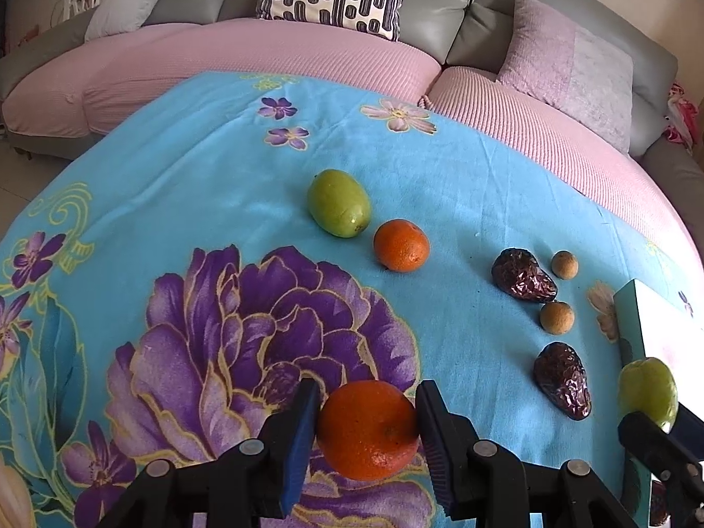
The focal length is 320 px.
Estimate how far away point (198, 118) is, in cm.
24.1
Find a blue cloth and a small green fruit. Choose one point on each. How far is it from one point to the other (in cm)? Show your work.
Blue cloth: pixel (105, 364), depth ≈ 12.4 cm
Small green fruit: pixel (337, 200), depth ≈ 18.9 cm
Difference across the image ≈ 15.2 cm
Depth difference = 18.9 - 12.4 = 6.5 cm
Total distance = √(difference across the image² + depth difference²) = √(15.2² + 6.5²) = 16.5 cm
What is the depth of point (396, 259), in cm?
18.7
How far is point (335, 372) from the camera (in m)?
0.154
